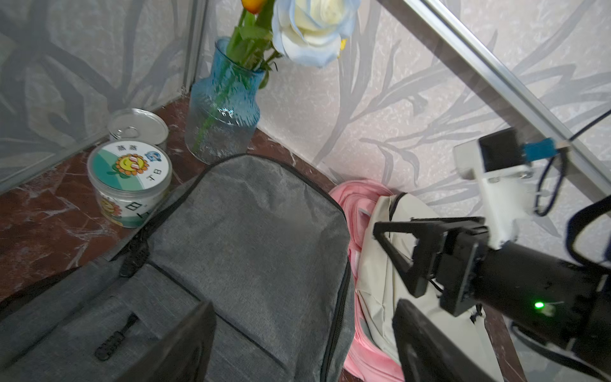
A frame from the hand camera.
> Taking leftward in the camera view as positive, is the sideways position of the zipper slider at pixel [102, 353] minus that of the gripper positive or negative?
positive
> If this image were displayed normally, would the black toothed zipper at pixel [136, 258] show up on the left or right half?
left
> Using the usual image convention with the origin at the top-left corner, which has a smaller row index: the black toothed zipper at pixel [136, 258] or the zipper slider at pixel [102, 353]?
the black toothed zipper
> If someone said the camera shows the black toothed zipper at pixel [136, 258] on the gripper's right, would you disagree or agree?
disagree
